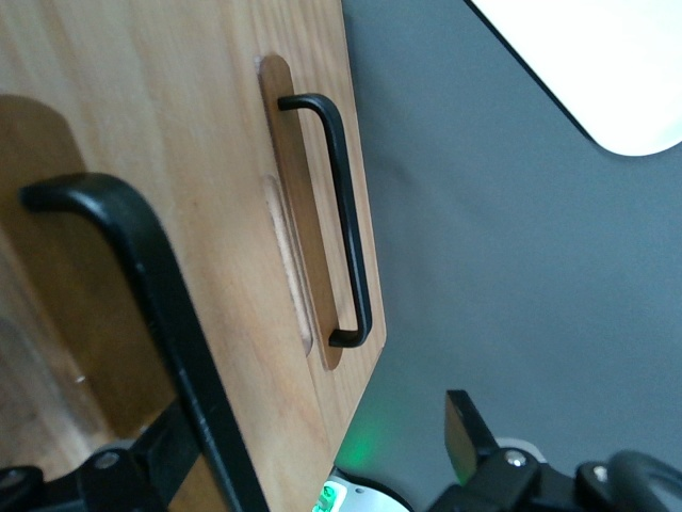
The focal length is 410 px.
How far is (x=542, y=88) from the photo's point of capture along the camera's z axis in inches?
11.35

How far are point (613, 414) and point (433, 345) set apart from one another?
0.584 feet

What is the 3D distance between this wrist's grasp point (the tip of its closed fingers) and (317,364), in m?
0.12

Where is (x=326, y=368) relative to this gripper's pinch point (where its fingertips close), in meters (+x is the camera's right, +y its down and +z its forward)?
(-0.004, 0.027, 0.138)

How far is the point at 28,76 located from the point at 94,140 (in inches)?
0.86

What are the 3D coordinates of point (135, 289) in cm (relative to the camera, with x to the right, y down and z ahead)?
(-5.3, 0.8, 10.2)

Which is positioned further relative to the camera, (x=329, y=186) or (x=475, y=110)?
(x=475, y=110)

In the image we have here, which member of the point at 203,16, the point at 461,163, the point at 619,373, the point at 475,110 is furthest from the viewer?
the point at 619,373

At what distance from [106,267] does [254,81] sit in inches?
4.83

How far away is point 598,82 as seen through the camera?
0.895ft

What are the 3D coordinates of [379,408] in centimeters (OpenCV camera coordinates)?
(4.1, 18.6, 50.1)

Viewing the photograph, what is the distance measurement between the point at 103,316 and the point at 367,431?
466 mm

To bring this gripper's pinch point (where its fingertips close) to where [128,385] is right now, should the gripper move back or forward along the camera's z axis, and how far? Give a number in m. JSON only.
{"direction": "back", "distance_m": 0.020}

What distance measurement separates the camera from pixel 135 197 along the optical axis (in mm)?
105

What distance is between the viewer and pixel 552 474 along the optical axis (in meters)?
0.10

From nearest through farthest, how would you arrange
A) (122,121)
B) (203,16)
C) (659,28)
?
1. (122,121)
2. (203,16)
3. (659,28)

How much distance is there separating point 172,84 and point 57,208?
2.96 inches

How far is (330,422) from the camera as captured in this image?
0.30 metres

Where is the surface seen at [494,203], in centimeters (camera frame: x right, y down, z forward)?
(12.3, -4.4, 33.9)

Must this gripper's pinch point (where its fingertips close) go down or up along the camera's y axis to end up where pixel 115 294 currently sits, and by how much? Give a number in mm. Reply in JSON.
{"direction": "up", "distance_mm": 41}

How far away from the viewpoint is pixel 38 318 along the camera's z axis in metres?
0.11

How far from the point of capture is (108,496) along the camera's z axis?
0.08 m

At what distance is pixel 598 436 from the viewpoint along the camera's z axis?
404 mm

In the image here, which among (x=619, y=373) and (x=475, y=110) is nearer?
(x=475, y=110)

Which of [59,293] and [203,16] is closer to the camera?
[59,293]

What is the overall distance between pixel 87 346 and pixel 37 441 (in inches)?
1.07

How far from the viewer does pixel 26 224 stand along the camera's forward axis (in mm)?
107
